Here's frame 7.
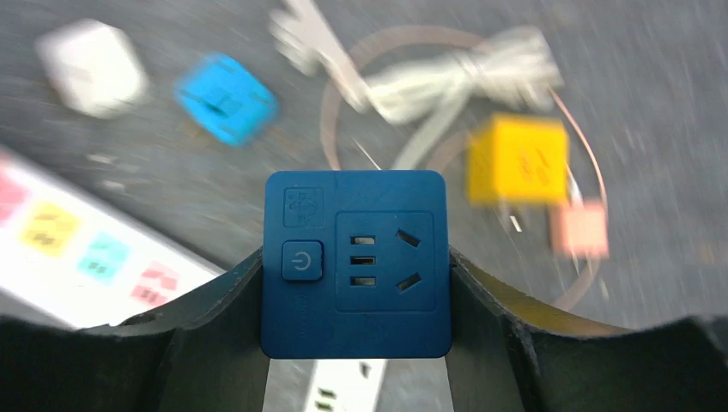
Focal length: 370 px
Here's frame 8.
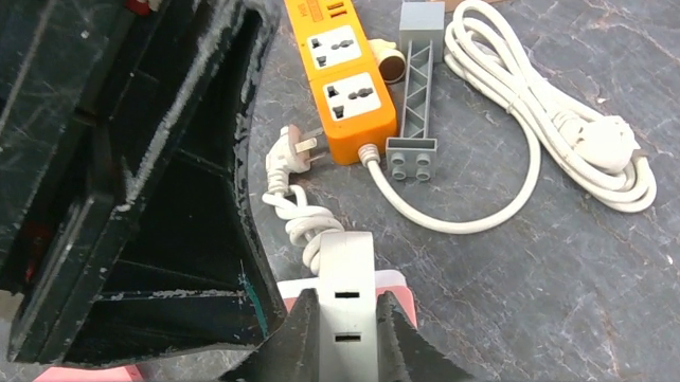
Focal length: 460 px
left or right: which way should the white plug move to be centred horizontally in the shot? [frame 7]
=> right
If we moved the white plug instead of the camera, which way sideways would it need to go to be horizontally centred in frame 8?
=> left
